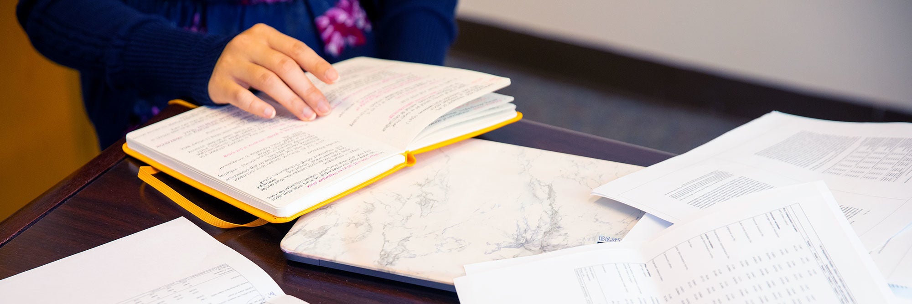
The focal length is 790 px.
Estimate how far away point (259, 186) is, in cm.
64.7
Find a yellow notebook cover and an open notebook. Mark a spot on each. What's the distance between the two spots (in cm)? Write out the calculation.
Yellow notebook cover: pixel (264, 214), depth ≈ 63.3 cm
Open notebook: pixel (329, 142), depth ≈ 72.3 cm
Gap across the image ≈ 6.9 cm
Depth gap = 72.3 - 63.3 = 9.0 cm
Straight-line distance = √(gap across the image² + depth gap²) = √(6.9² + 9.0²) = 11.3 cm
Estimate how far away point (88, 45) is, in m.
0.93
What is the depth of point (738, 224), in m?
0.59
